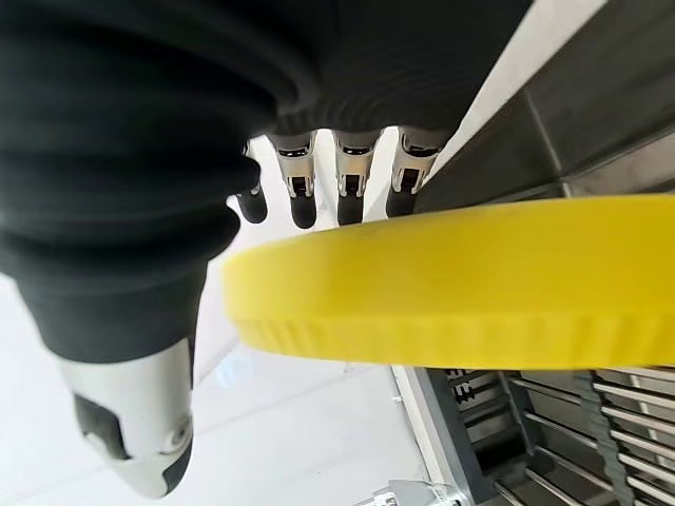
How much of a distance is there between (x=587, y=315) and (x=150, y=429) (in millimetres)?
107

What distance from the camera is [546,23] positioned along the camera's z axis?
0.115 metres

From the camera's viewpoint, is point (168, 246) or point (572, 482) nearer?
point (168, 246)

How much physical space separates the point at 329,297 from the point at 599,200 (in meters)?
0.071

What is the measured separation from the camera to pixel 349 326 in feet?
0.335

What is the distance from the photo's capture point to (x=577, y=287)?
80mm

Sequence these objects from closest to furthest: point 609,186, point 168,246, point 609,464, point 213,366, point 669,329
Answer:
1. point 168,246
2. point 669,329
3. point 609,186
4. point 609,464
5. point 213,366

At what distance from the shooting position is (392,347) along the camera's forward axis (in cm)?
10.3

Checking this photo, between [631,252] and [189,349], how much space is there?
4.06 inches

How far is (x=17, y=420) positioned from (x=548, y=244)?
0.614 m

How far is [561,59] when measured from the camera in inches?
4.75

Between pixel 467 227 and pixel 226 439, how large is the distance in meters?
0.474

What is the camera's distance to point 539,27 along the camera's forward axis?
118mm

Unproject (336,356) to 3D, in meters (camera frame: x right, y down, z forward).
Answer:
(0.006, 0.031, 0.117)

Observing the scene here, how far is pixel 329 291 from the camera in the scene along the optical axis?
0.333ft

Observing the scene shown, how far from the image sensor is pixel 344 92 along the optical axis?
0.074 metres

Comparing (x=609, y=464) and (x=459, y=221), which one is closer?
(x=459, y=221)

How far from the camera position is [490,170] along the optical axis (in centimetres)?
19.6

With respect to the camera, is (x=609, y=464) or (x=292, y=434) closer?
(x=609, y=464)

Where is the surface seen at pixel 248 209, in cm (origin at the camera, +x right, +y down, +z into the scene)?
(-3.8, -3.2, 17.2)

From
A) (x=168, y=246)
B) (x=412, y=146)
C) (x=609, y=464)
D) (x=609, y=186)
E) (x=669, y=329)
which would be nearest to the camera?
(x=168, y=246)

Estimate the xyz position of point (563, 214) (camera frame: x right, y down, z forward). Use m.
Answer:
(0.058, -0.013, 0.079)

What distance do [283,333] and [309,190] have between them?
2.85 inches
